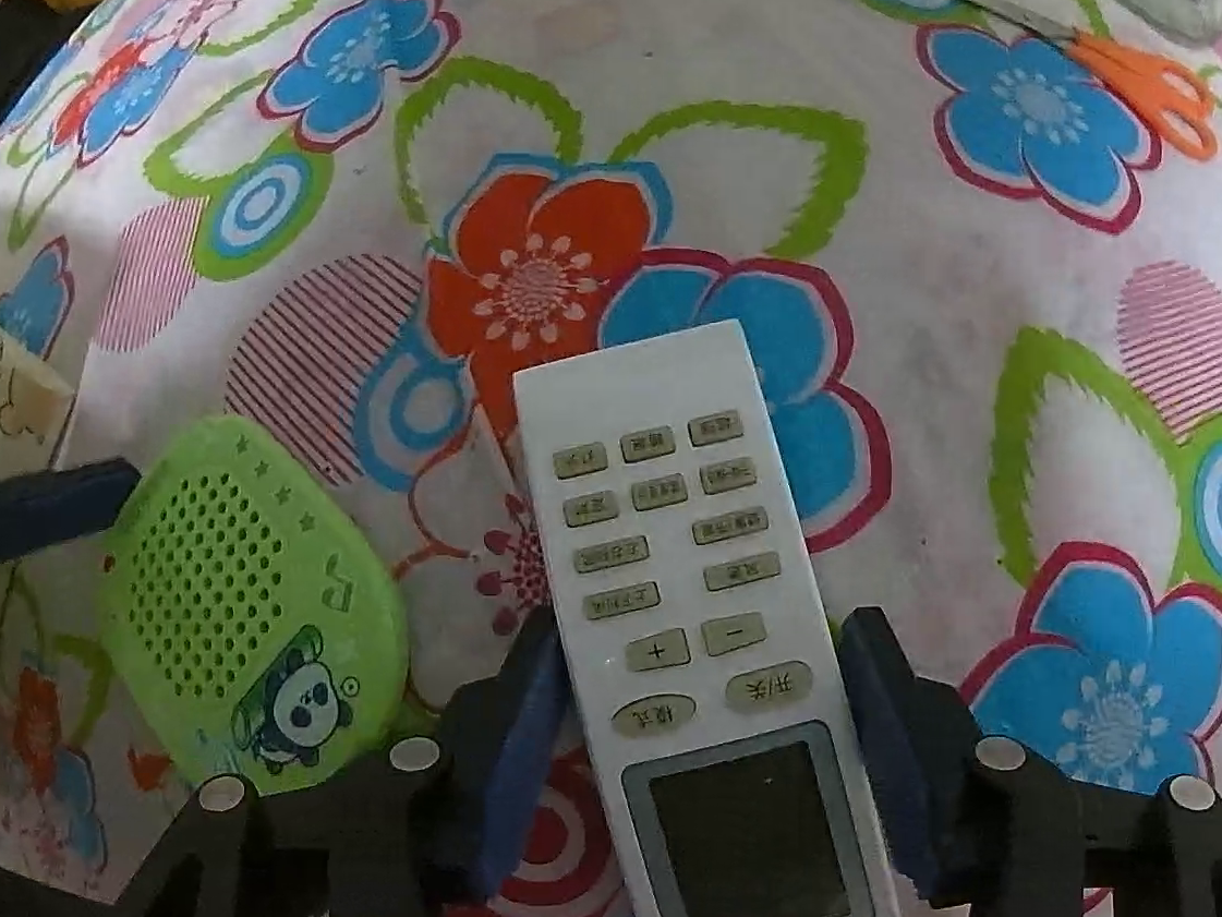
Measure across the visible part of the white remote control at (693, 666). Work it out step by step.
Physical span ≈ 4.3 cm
Edges: (575, 698), (830, 631)
Span in the image = √((830 - 575)² + (698 - 631)²) = 264 px
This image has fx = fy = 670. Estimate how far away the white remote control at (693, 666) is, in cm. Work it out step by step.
Distance = focal length · physical span / span in the image = 670 · 4.3 / 264 = 10.9 cm
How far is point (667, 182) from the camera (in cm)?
15.4
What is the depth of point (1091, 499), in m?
0.131
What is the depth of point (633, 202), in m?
0.152
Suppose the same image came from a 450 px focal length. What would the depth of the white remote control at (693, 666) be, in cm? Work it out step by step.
Distance = focal length · physical span / span in the image = 450 · 4.3 / 264 = 7.3 cm
